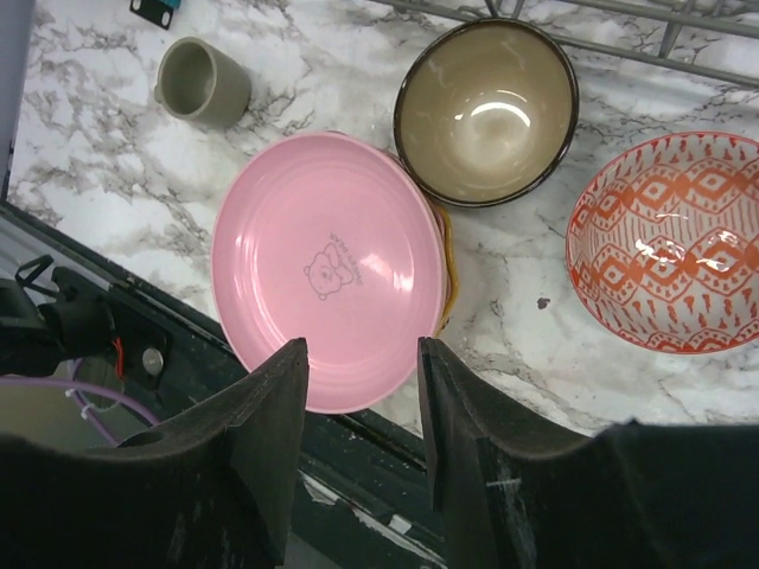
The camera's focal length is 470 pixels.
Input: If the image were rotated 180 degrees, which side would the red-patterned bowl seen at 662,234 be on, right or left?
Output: left
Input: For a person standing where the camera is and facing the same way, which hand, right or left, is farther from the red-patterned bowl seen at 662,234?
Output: left
